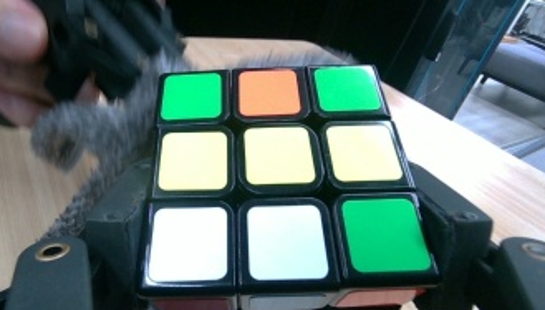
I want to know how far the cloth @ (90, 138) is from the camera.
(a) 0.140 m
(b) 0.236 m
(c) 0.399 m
a
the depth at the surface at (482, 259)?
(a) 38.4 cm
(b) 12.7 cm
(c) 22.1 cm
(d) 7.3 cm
d
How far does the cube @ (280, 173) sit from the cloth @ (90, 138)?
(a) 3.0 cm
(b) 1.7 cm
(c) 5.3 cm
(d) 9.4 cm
d
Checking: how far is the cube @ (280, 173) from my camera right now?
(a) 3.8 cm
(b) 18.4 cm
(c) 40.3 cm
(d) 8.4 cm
d
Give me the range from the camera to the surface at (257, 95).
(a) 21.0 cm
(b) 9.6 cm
b
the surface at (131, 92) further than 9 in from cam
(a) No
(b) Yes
a
